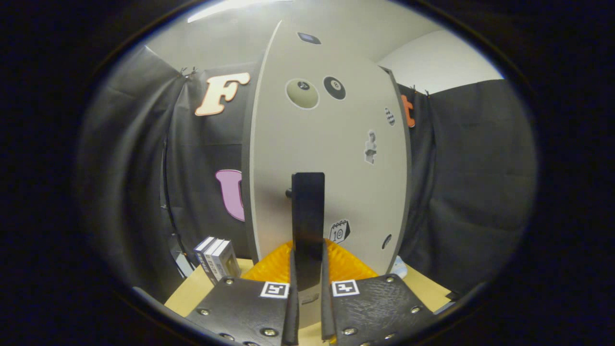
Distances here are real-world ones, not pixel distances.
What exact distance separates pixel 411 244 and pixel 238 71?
195.1cm

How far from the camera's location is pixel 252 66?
67.5cm

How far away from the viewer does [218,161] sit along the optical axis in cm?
67.7

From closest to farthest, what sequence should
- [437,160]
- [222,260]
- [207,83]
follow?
[222,260] < [207,83] < [437,160]

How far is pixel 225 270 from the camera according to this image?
1.345 feet

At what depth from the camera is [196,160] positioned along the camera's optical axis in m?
0.649

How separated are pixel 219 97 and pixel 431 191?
64.01 inches

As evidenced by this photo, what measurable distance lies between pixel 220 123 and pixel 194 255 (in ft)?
2.857

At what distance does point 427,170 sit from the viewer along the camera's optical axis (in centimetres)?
97.9

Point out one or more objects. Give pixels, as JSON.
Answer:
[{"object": "calendar page", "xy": [339, 231]}, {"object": "desk", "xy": [191, 293]}, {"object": "dark upright handle", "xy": [308, 221]}, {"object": "pale cabinet door", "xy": [326, 158]}, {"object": "small bust", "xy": [370, 147]}]

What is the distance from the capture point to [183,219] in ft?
2.042

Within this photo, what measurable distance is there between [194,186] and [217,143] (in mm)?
282

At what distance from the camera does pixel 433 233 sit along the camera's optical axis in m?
0.909

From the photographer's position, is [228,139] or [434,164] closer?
[228,139]

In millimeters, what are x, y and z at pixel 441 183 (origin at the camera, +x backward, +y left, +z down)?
(-910, -1006, 40)

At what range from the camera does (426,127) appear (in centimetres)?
96.1

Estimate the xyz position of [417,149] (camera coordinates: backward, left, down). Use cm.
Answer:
(-95.6, -78.7, -25.1)

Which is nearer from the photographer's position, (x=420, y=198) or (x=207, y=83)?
(x=207, y=83)
